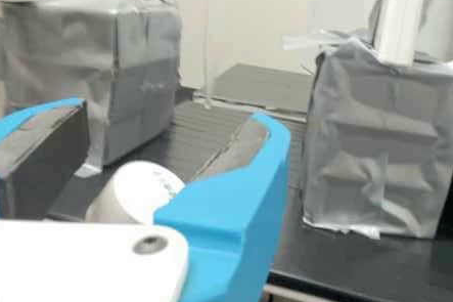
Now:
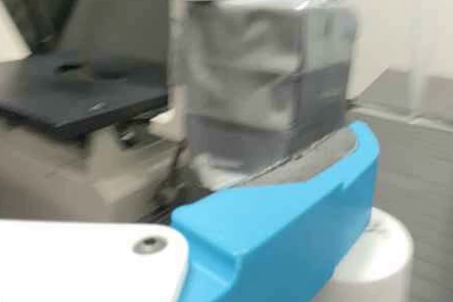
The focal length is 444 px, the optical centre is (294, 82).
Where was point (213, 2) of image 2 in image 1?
[31, 3]
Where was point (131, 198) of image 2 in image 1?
out of view
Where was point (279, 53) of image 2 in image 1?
[96, 51]
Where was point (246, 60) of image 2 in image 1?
[66, 57]
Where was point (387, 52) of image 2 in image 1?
[243, 49]
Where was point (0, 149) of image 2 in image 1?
out of view
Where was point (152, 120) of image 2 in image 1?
out of view
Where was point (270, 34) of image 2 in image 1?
[87, 34]
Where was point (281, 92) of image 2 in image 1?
[99, 85]
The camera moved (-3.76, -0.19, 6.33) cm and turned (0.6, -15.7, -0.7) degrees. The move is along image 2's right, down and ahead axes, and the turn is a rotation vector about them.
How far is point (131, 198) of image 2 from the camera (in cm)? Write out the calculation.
In image 1: out of view, so can't triangulate
Depth ≈ 34.5 cm
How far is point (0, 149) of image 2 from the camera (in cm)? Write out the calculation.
In image 1: out of view, so can't triangulate
Depth ≈ 37.9 cm
